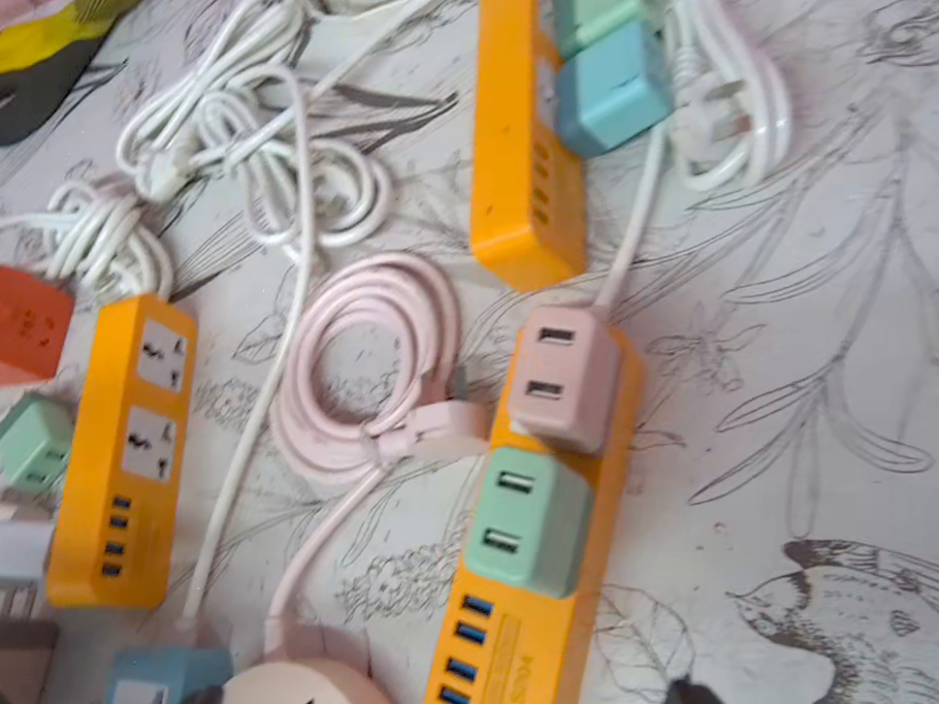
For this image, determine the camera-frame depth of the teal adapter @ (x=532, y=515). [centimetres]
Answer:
The camera is 22.2cm from the teal adapter @ (x=532, y=515).
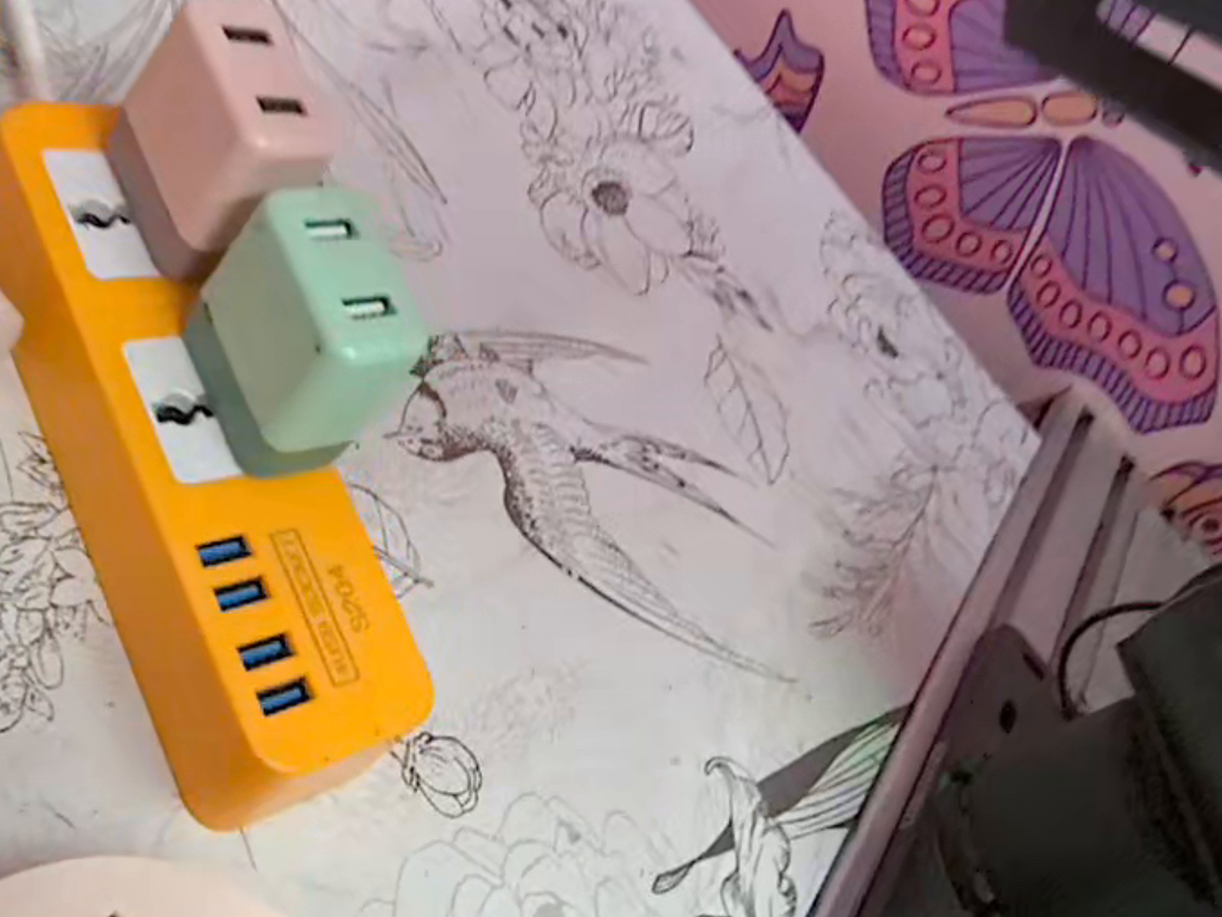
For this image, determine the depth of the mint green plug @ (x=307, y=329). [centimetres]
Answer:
The camera is 24.3cm from the mint green plug @ (x=307, y=329).
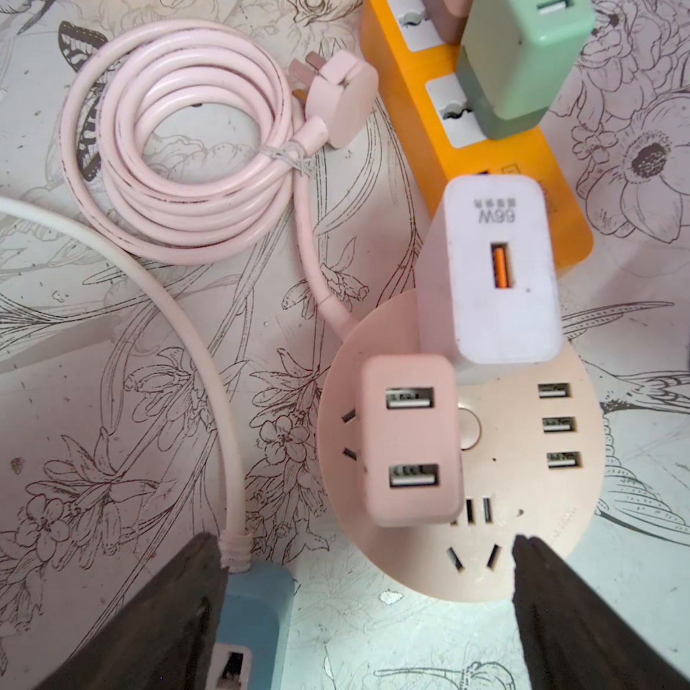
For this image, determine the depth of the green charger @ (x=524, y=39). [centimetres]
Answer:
The camera is 12.4cm from the green charger @ (x=524, y=39).
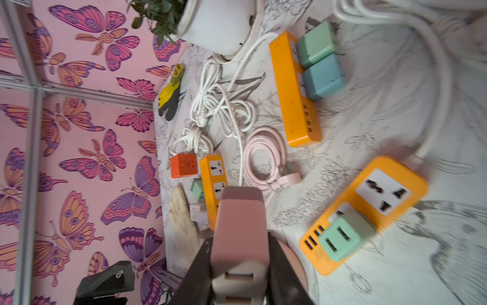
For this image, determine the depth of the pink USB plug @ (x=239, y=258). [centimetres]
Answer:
The camera is 7.1cm from the pink USB plug @ (x=239, y=258).
